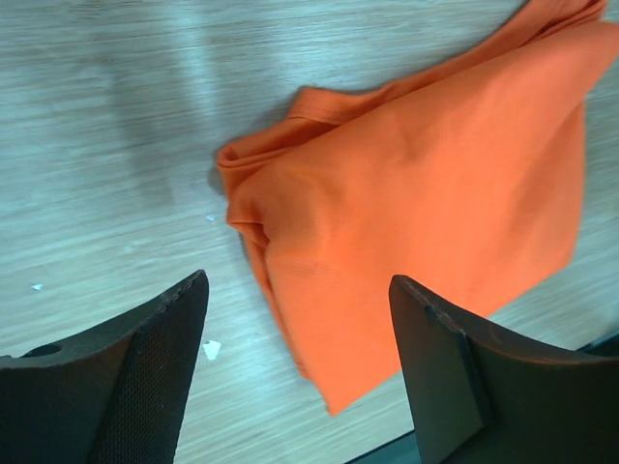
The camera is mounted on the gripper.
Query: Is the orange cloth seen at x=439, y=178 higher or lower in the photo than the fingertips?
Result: higher
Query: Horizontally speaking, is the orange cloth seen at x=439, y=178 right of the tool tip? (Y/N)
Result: Y
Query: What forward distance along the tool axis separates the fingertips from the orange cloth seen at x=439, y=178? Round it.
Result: 6 cm
